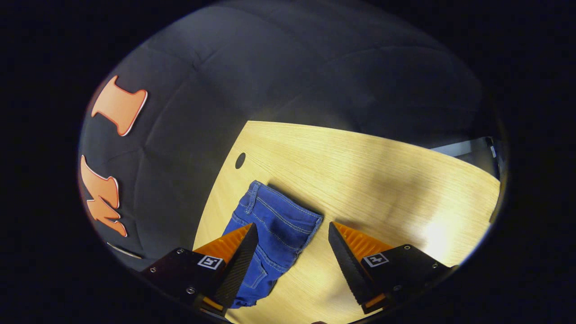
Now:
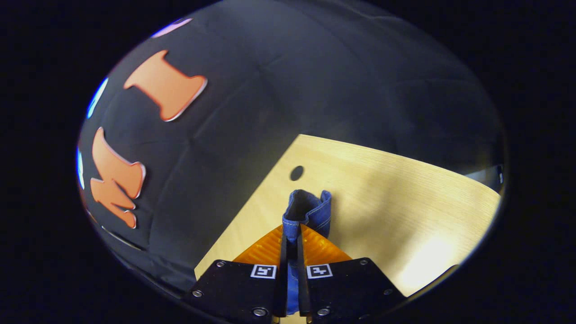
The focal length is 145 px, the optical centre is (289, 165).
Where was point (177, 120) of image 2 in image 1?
[130, 133]
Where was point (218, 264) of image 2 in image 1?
on the gripper
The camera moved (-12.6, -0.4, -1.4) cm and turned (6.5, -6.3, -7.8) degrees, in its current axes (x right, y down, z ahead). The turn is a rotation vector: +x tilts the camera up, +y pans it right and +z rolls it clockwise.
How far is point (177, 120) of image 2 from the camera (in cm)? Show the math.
Match in image 1: (130, 133)
Lens distortion: too large to triangulate
Estimated depth ≈ 31.0 cm
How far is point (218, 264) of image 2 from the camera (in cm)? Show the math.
Match in image 1: it moves with the camera, so can't triangulate
Estimated depth ≈ 5.7 cm
